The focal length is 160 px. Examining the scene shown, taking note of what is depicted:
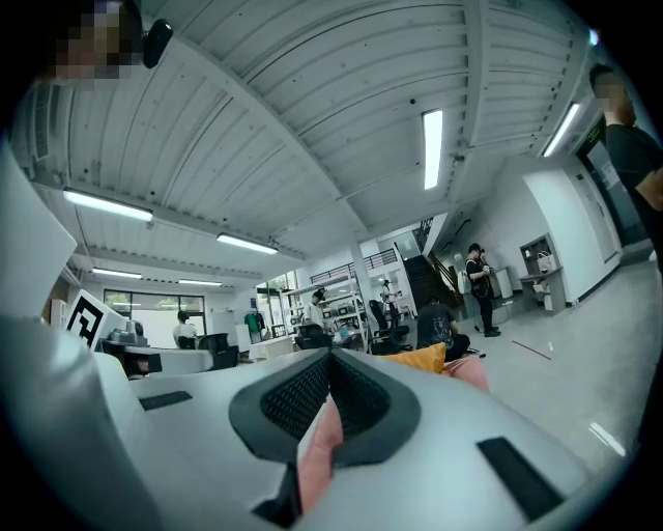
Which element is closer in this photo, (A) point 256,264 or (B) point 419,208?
(B) point 419,208

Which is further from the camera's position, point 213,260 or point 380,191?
point 213,260

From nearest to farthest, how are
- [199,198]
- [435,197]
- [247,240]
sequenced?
1. [199,198]
2. [247,240]
3. [435,197]

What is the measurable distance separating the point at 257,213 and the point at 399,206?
2691mm

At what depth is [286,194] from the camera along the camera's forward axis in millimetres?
2066

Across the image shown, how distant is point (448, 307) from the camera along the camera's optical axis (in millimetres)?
1703

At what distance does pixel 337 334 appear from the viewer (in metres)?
2.574

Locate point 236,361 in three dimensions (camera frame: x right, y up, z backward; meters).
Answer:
(-0.960, -0.922, -1.302)

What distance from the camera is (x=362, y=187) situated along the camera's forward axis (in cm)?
221.7

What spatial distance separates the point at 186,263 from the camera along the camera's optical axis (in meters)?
2.981

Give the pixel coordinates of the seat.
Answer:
[470, 372]

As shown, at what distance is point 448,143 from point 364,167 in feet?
4.169

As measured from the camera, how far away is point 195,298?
438.5cm

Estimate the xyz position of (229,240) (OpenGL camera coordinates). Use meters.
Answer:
(-1.559, 0.454, -2.112)

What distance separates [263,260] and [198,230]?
210.8 cm

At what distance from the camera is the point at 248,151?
129.9 cm

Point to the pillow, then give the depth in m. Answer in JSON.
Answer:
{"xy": [421, 360], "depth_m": 0.444}

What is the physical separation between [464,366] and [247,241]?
279.0 centimetres

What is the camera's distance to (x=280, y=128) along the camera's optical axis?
1.043 m
